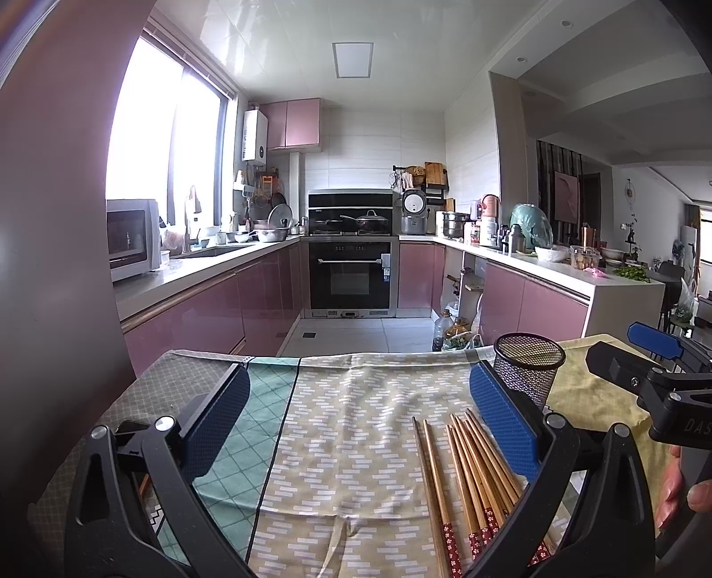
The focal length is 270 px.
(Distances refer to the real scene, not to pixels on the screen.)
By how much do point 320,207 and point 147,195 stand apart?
186.0 cm

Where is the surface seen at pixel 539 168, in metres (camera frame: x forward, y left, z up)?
(2.852, -2.429, 1.598)

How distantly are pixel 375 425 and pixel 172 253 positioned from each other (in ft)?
4.767

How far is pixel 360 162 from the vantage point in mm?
2823

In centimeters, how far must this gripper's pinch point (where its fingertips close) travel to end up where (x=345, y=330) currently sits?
230.4

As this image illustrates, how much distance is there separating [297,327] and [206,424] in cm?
246.6

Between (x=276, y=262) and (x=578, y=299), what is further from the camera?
(x=276, y=262)

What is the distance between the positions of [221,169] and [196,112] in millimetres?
623

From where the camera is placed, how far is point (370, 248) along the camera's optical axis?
8.199ft

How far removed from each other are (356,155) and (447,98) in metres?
1.211

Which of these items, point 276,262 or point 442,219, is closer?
point 276,262

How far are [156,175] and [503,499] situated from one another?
1.969 metres

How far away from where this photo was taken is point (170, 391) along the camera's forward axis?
1.010ft

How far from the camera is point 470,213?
2286mm

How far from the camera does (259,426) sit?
0.276 m

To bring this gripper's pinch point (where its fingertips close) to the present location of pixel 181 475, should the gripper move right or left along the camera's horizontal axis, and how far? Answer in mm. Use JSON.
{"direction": "left", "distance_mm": 42}

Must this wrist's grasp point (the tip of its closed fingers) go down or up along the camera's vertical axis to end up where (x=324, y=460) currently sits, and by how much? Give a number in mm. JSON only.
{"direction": "down", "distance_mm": 140}

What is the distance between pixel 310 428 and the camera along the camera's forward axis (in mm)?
281

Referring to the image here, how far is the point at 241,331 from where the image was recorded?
1.168 m

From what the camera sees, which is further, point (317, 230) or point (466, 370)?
point (317, 230)

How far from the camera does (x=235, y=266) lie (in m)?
1.108

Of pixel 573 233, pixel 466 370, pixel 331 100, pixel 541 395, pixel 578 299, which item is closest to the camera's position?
pixel 541 395

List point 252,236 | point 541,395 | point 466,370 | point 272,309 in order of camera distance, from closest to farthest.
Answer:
1. point 541,395
2. point 466,370
3. point 272,309
4. point 252,236

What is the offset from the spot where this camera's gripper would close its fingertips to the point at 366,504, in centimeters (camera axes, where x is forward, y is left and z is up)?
(5.1, -0.6, -15.3)

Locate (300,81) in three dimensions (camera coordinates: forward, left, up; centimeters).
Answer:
(197.2, 54.8, 191.4)

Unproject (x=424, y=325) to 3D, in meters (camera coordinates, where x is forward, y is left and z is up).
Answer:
(2.475, -0.602, -0.351)

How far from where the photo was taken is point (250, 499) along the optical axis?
0.570 feet
